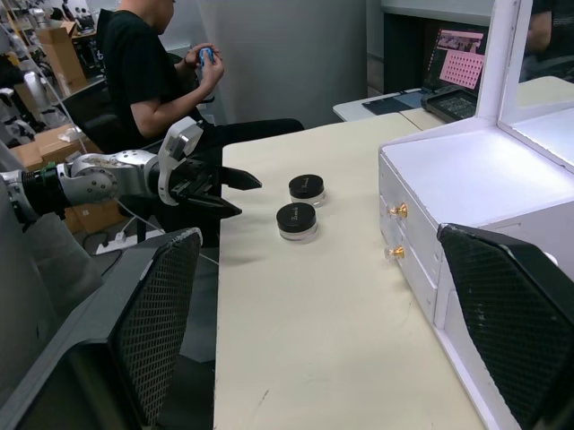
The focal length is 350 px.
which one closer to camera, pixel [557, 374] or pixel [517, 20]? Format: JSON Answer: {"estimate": "pixel [557, 374]"}
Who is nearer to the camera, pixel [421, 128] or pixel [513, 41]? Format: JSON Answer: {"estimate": "pixel [513, 41]"}
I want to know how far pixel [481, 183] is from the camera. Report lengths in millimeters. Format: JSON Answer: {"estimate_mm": 298}
